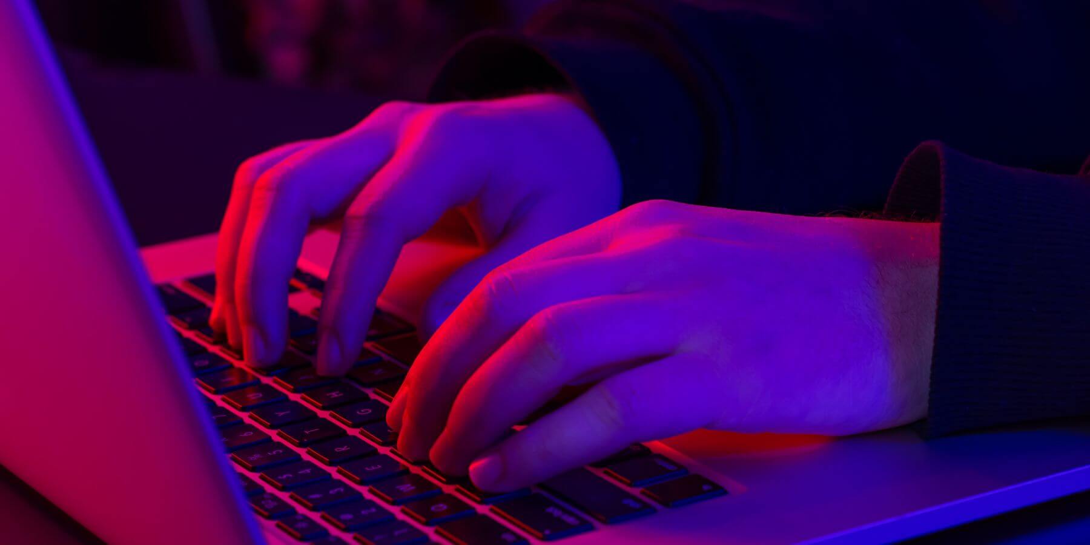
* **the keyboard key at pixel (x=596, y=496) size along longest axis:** 2.7 cm
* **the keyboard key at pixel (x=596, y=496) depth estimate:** 40.3 cm
